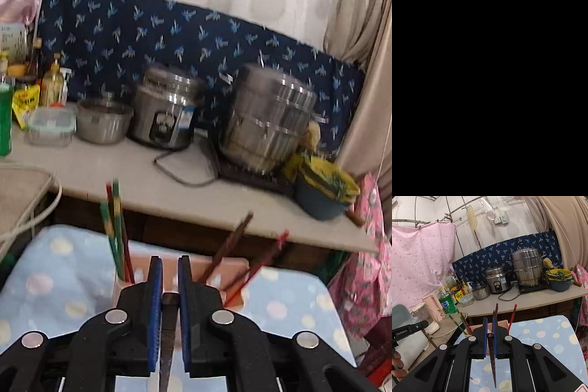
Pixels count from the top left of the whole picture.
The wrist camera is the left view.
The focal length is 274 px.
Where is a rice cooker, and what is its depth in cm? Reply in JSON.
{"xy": [165, 113], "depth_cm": 82.8}
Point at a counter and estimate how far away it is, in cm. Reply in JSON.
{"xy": [214, 215], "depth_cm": 67.4}
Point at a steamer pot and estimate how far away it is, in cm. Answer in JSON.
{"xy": [267, 121], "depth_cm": 75.0}
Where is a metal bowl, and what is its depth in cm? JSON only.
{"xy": [103, 121], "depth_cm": 79.1}
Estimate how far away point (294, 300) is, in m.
0.519
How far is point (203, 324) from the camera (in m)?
0.077
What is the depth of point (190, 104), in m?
0.843
